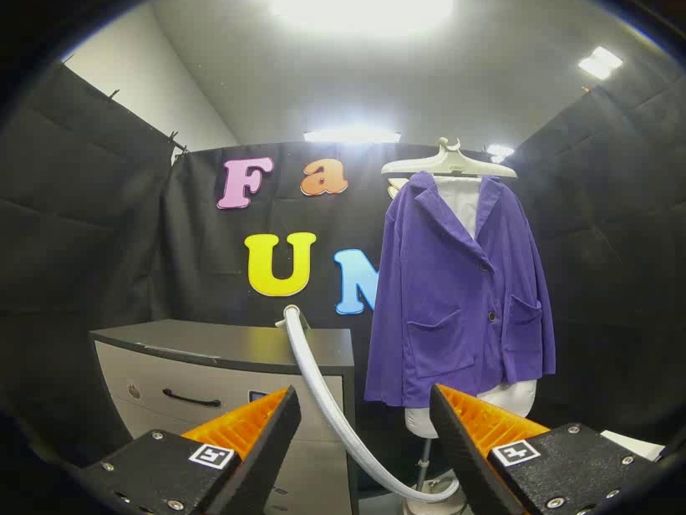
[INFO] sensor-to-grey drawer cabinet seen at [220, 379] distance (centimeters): 31
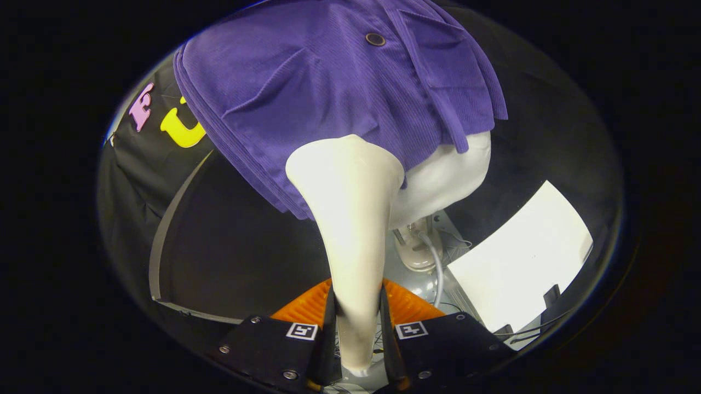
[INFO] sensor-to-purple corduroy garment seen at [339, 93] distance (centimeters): 16
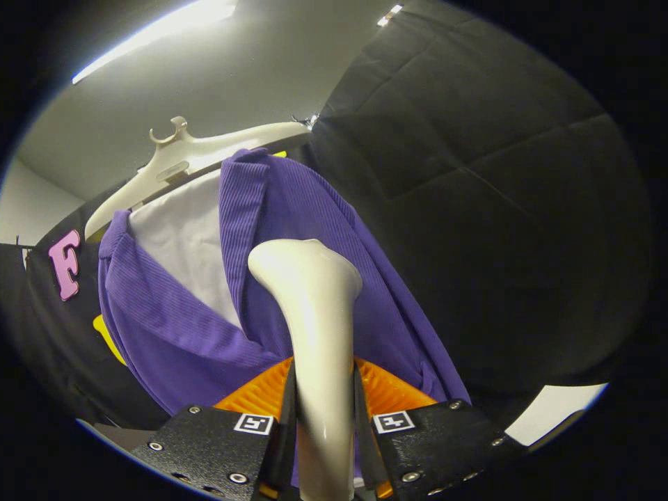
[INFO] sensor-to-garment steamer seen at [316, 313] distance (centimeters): 12
